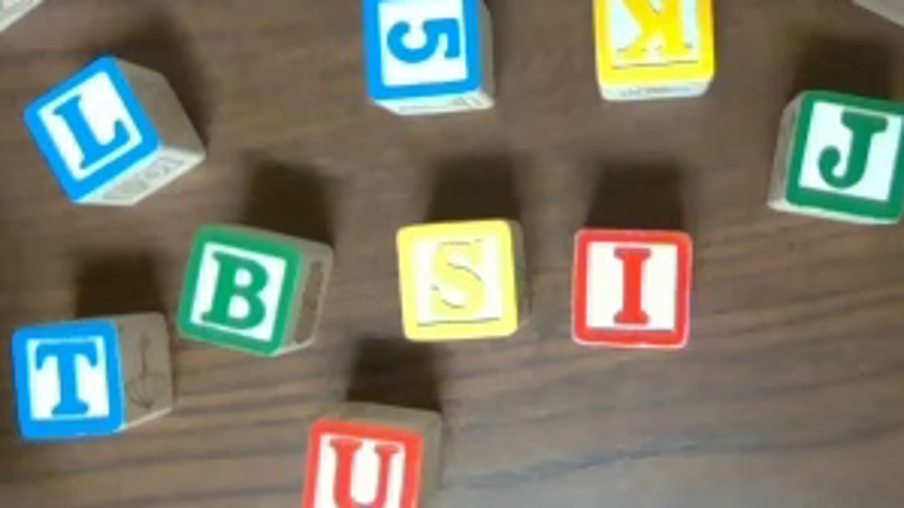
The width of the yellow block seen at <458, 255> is 31 millimeters.
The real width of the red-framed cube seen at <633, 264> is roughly 30 millimeters.
